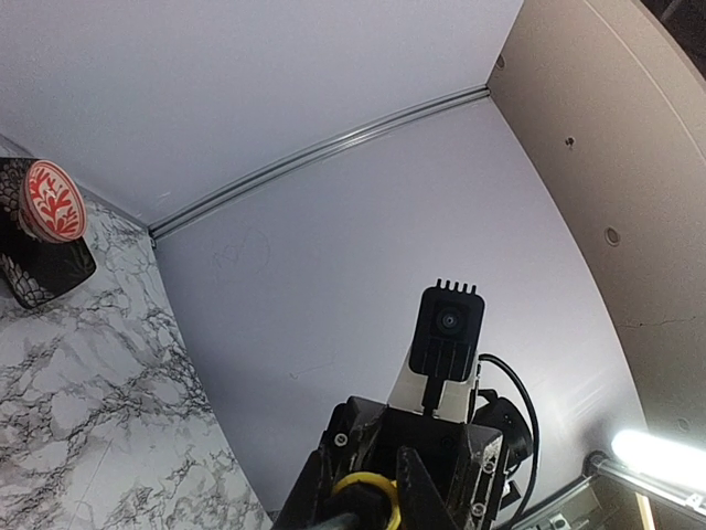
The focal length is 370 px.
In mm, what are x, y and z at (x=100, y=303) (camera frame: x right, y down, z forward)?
(-396, 46, 472)

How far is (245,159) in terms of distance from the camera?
775 mm

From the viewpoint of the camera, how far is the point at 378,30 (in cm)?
57.0

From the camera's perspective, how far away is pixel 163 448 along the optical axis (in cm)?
45.7

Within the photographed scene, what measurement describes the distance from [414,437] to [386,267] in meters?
0.653

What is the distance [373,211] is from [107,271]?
57.5 centimetres

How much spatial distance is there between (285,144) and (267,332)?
42.2 cm

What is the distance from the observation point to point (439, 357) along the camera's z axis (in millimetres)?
197

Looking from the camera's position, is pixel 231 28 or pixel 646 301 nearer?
pixel 231 28

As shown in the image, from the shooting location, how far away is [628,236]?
713mm

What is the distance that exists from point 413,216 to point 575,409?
607mm

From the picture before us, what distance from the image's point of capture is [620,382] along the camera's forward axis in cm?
75.2

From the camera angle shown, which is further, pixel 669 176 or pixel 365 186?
pixel 365 186

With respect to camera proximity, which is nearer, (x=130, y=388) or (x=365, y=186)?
(x=130, y=388)

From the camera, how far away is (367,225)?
33.18 inches

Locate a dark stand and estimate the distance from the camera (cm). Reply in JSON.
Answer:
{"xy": [59, 268], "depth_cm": 38.2}

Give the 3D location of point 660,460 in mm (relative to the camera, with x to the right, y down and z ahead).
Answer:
(604, 379, 513)

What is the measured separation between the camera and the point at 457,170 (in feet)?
2.857
